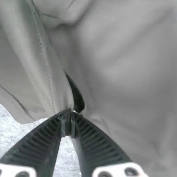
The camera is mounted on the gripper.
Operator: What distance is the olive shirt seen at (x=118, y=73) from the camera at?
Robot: 18 cm
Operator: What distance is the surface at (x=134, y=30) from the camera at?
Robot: 16 cm
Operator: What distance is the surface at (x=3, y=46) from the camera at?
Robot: 16 cm
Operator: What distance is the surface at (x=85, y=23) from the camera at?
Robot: 15 cm
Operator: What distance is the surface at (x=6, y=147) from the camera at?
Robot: 23 cm
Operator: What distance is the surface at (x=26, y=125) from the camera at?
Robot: 21 cm
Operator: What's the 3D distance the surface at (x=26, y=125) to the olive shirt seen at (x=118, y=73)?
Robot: 14 cm
